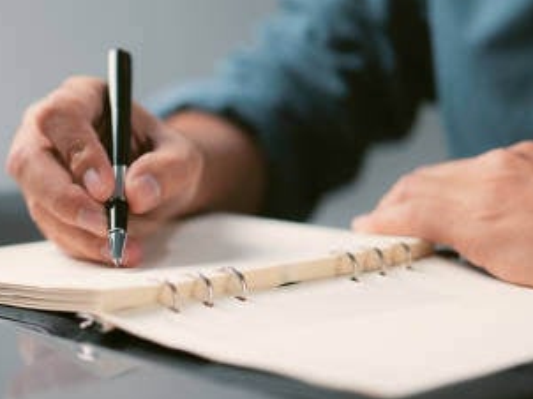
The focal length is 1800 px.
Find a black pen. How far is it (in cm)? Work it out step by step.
Pixel: (119, 149)
Endpoints: (117, 265), (120, 50)
Size in the image = √((120 − 117)² + (265 − 50)²) = 215 px
Real size ≈ 12.2 cm
Distance from the camera = focal length × real size / size in the image = 1800 × 12.2 / 215 = 102.1 cm
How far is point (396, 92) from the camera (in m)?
1.38
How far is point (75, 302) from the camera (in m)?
0.86
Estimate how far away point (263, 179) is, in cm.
125.9
